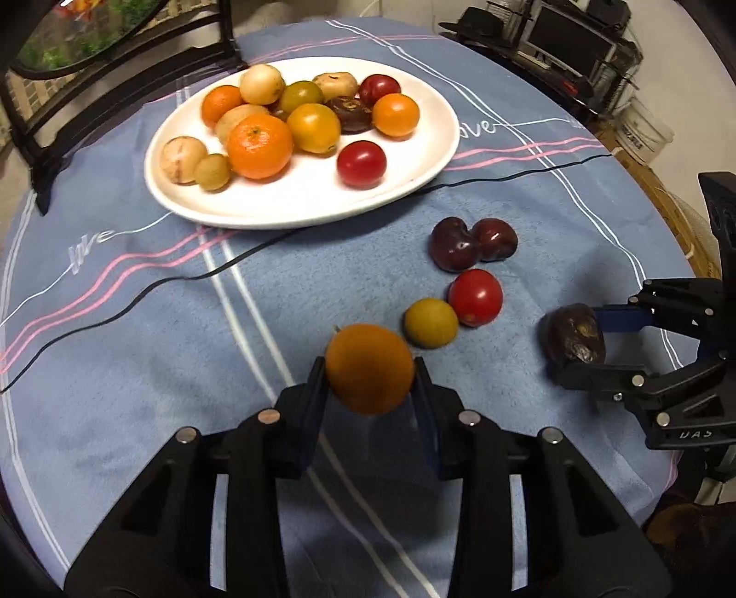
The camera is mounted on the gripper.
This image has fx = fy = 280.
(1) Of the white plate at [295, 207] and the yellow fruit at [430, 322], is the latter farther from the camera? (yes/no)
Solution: No
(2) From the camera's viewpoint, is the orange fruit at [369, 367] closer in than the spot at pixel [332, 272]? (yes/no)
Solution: Yes
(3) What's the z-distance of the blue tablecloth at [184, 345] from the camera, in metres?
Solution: Maybe 0.130m.
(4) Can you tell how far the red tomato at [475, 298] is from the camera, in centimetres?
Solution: Its depth is about 13.7cm.
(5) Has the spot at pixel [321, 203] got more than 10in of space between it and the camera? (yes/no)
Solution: No
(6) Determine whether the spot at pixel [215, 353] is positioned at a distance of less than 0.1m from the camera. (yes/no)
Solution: No
